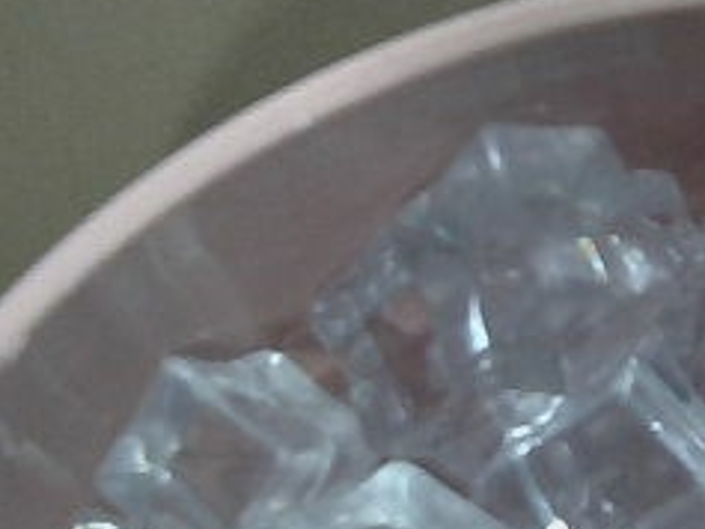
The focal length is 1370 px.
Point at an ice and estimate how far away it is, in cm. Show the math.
Pixel: (239, 441)
Edge pixels: (149, 390), (289, 510)
Size in the image = sqrt((289 - 149)^2 + (510 - 390)^2) = 184 px
Real size: about 2.2 cm
Depth = focal length * real size / size in the image = 1370 * 2.2 / 184 = 16.4 cm
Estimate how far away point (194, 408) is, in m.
0.16
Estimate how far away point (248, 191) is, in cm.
12.5
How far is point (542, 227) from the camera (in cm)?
15.3
